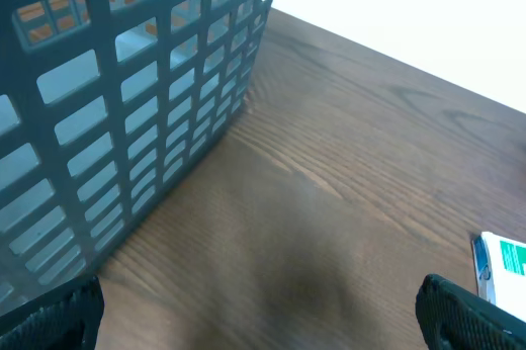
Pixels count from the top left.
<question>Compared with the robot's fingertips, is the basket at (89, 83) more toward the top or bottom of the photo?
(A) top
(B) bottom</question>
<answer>(A)</answer>
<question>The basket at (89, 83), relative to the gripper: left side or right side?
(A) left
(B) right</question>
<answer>(A)</answer>
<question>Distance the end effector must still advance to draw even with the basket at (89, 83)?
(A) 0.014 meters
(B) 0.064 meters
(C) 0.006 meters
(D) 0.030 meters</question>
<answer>(B)</answer>
